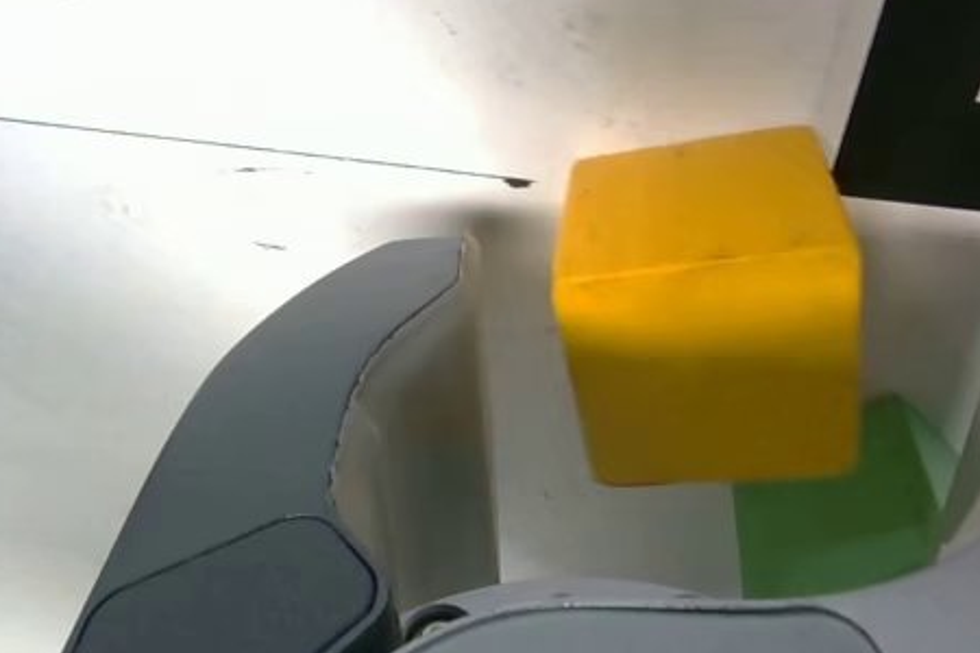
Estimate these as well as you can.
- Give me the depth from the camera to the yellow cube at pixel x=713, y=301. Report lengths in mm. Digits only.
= 109
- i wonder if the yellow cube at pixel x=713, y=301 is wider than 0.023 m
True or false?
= true
